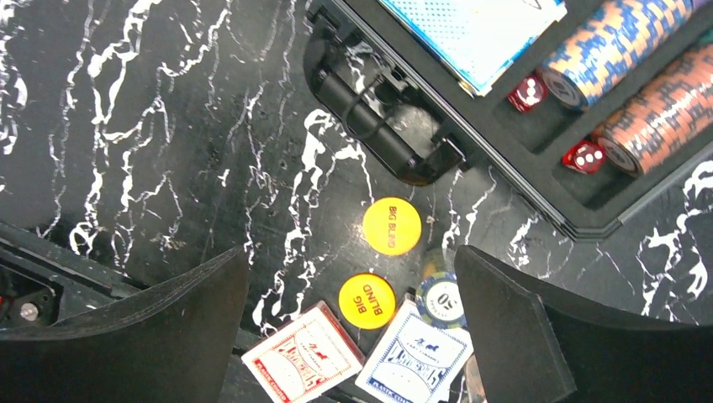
The gripper's remaining advance to be level with the case at [588, 203] is 7.3 cm.
The left/right displacement of the case at [588, 203] relative to the tool tip is 15.8 cm right.
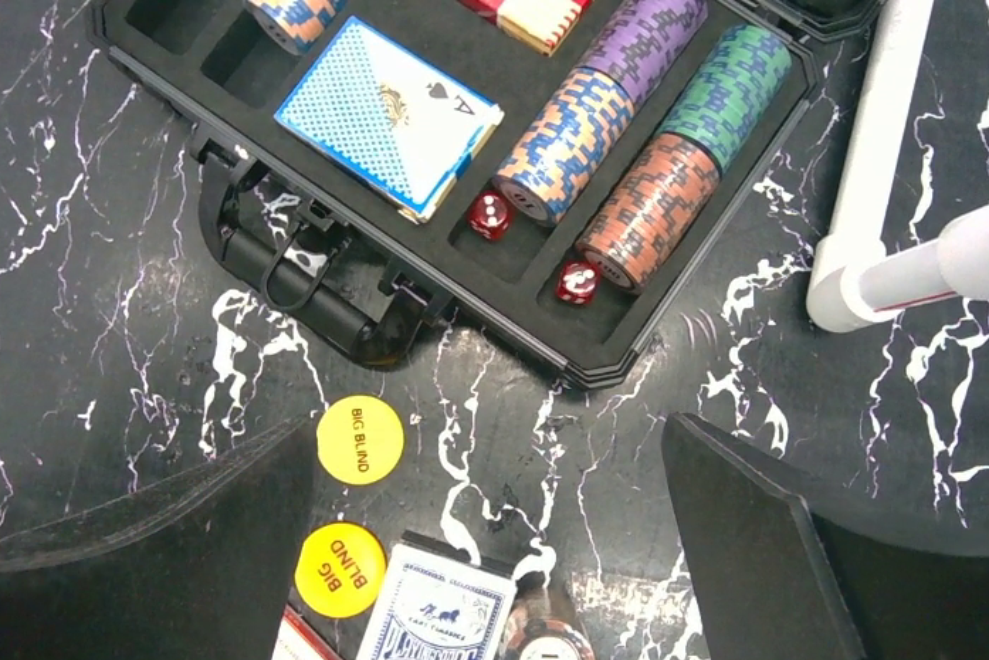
The gripper's remaining advance to be level with the blue card deck at [390, 119] is 19.2 cm.
The left/right displacement of the blue card deck at [390, 119] relative to the tool tip is 4.8 cm left.
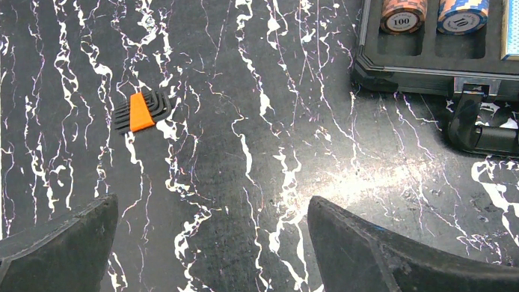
The gripper's remaining advance to be level with the case at [425, 62] is 18.8 cm.
The left/right displacement of the case at [425, 62] relative to the tool tip is 20.3 cm right.
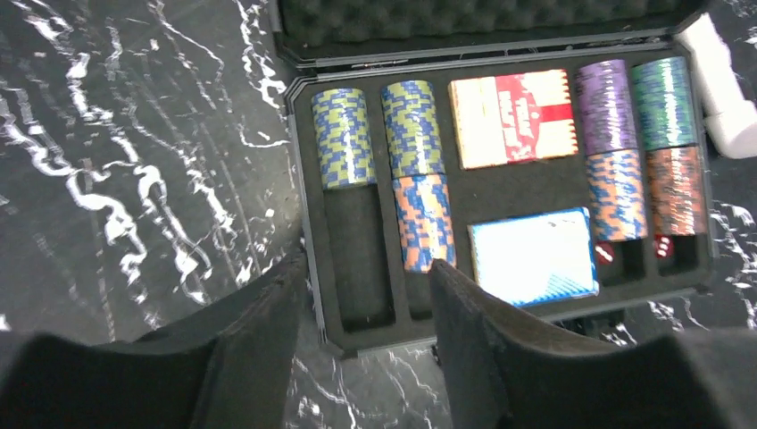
The gripper's remaining advance to be level with the case at [358, 44] is 19.2 cm.
The left/right displacement of the case at [358, 44] relative to the tool tip is 0.7 cm left.
